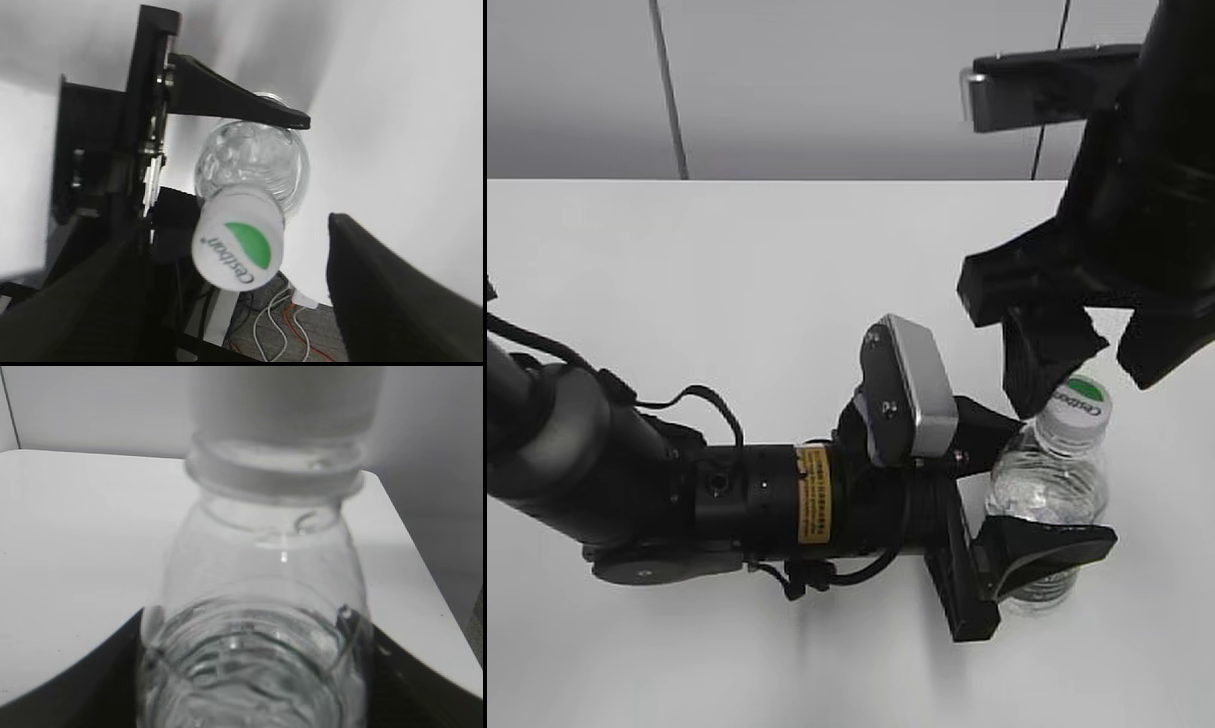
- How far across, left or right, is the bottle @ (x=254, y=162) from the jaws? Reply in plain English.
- With respect to the gripper tips, the lateral displacement of the bottle @ (x=254, y=162) is 0.8cm right.
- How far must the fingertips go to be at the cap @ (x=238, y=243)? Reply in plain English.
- Measured at the fingertips, my distance to the cap @ (x=238, y=243) is 0.1cm.
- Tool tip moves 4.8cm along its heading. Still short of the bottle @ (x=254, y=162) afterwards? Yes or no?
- yes
